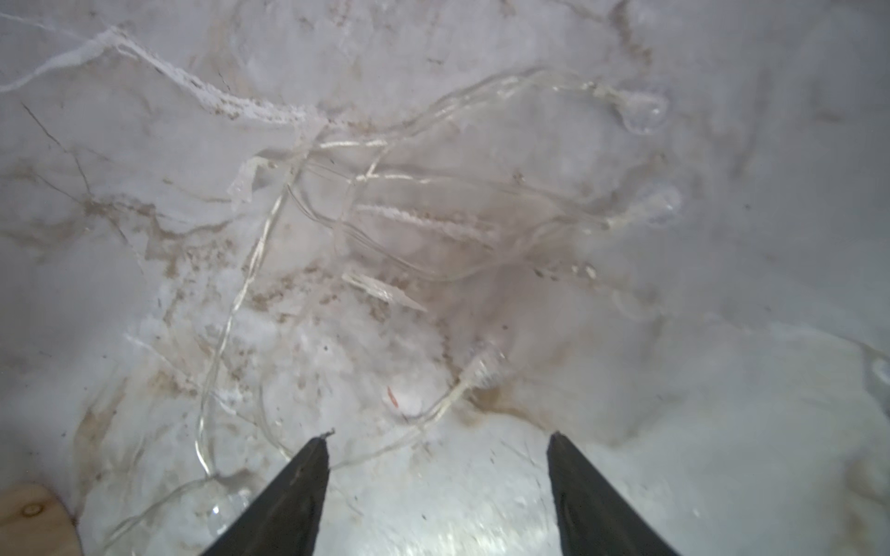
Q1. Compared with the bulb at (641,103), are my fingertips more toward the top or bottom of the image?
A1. bottom

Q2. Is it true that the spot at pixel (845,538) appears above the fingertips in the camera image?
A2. no

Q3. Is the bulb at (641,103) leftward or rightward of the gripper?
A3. right

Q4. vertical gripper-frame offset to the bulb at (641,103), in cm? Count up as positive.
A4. +9.0

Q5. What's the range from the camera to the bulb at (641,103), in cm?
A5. 12.2

